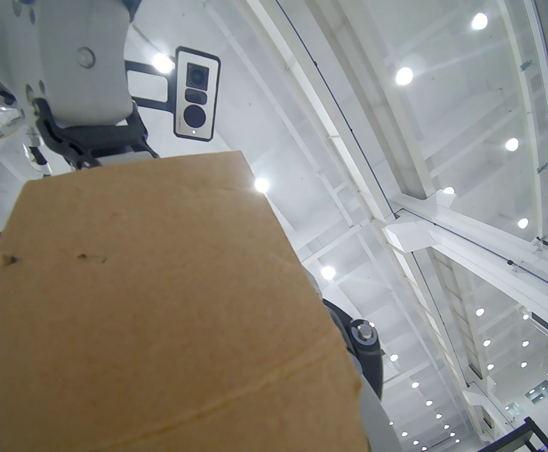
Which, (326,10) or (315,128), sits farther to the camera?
(315,128)

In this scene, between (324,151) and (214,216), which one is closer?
(214,216)

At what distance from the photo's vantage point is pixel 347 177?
4801 mm

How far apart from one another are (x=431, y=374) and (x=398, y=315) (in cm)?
214.9

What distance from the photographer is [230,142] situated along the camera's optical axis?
4.801m

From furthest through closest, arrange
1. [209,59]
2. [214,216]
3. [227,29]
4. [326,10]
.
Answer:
[227,29] → [326,10] → [209,59] → [214,216]

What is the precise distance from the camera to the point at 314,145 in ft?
15.583

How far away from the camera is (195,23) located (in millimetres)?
3849

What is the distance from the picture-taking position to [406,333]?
561.3cm

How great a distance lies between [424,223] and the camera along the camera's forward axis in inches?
151.60

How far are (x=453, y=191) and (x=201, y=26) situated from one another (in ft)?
21.477

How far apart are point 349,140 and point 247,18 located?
311.7 cm

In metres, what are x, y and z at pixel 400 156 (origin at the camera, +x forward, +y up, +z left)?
(4.249, 1.600, -2.842)

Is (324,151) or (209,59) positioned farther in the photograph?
(324,151)

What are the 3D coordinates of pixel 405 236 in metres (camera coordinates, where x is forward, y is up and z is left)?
(4.088, -0.107, -2.830)

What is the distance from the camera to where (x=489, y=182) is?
4171mm

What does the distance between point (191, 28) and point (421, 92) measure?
481.5 cm

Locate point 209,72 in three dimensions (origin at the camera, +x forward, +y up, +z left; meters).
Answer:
(0.154, 0.124, 0.044)

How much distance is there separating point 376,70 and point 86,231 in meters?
4.861

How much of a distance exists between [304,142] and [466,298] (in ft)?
16.326

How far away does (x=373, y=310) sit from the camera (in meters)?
5.586

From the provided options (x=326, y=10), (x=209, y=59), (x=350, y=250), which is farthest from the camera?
(x=350, y=250)

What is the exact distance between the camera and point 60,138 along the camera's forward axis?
0.079 m
